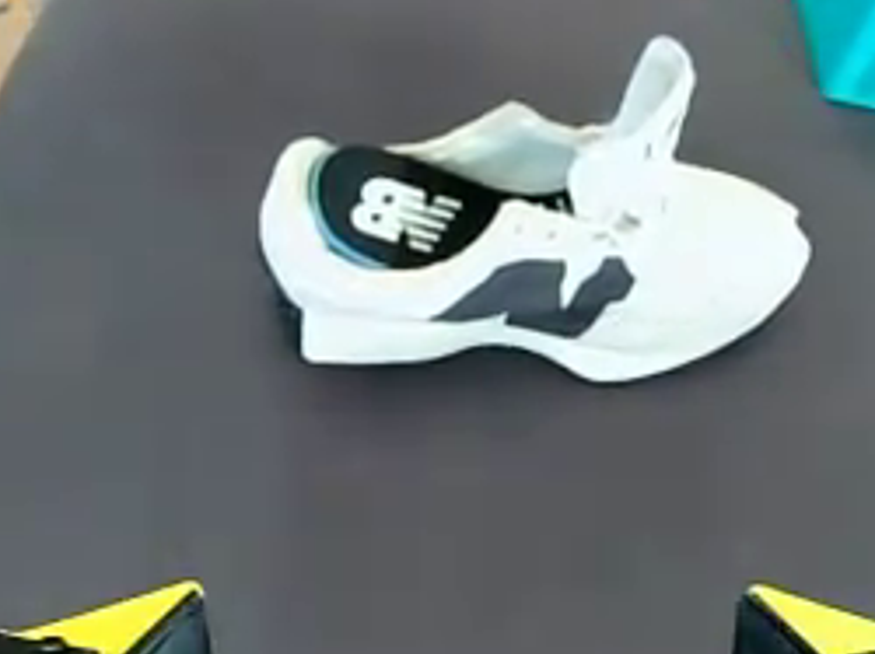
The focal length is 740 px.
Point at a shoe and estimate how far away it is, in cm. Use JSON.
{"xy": [523, 232], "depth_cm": 31.3}
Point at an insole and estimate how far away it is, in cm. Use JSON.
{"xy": [400, 215], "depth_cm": 33.7}
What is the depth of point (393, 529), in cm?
36.1
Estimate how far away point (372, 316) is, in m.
0.355
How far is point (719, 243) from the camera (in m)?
0.357
